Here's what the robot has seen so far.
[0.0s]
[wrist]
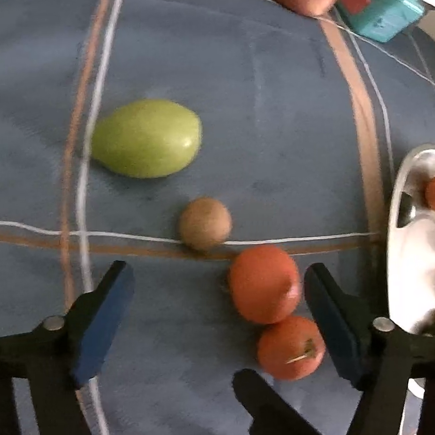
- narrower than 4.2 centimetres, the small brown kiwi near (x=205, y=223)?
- yes
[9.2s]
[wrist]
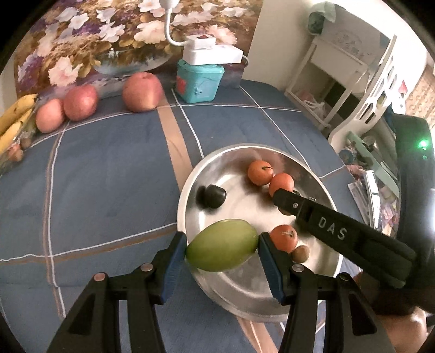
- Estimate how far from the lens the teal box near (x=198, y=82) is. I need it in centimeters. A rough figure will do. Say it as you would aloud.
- twenty-six centimetres
